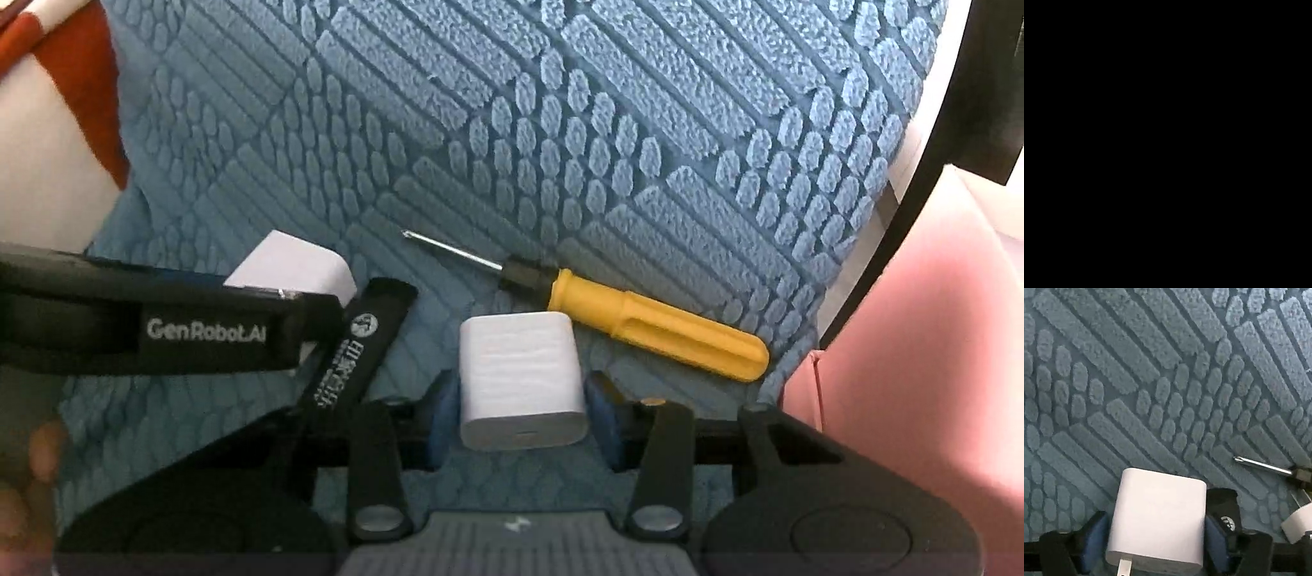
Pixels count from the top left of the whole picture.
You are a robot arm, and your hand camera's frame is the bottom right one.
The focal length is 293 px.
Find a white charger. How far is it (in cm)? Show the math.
Pixel: (1157, 529)
Edge pixels: (1153, 572), (1159, 472)
Apparent span = √((1159 - 1153)² + (572 - 472)²) = 100 px
True span ≈ 5.0 cm
Distance from the camera = focal length × true span / apparent span = 293 × 5.0 / 100 = 14.7 cm
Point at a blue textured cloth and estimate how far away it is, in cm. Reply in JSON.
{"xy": [1157, 343], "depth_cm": 10.6}
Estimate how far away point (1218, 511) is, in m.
0.154
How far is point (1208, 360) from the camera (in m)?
0.114
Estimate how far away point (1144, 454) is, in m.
0.143
